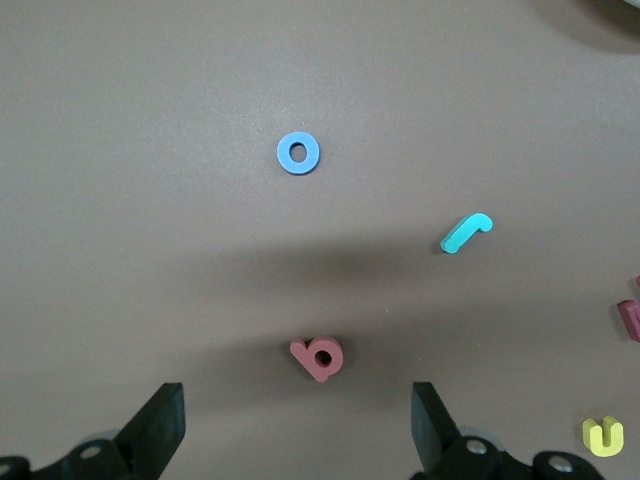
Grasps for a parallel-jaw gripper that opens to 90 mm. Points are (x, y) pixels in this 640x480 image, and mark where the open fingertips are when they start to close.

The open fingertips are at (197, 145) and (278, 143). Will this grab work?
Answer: No

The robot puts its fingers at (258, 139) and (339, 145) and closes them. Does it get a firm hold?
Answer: Yes

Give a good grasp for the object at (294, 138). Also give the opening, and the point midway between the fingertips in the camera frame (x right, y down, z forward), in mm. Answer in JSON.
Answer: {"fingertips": [[260, 153], [335, 156]], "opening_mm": 44, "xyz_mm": [-15, -54, 232]}

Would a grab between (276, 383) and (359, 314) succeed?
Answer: Yes

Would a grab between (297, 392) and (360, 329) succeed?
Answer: Yes

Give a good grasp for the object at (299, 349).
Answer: [[291, 374], [346, 326]]

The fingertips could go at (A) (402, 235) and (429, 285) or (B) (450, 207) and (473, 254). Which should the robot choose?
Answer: B

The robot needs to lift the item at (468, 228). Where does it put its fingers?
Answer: [[447, 206], [475, 255]]

